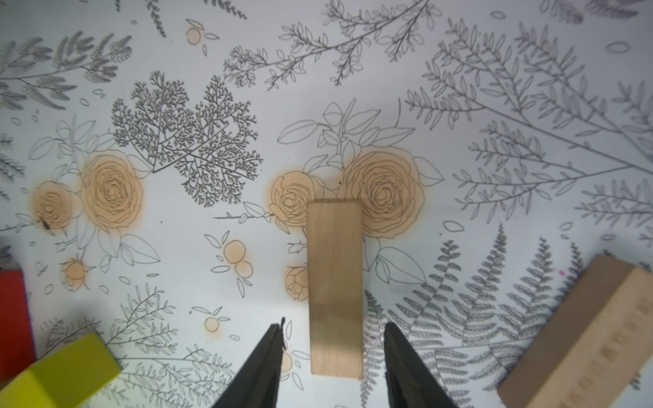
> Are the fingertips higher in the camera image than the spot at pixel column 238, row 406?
yes
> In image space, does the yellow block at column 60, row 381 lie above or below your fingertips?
below
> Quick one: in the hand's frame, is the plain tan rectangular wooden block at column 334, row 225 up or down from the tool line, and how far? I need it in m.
0.036 up
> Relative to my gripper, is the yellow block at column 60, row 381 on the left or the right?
left
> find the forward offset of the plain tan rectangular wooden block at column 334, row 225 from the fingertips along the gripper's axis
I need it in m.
0.023
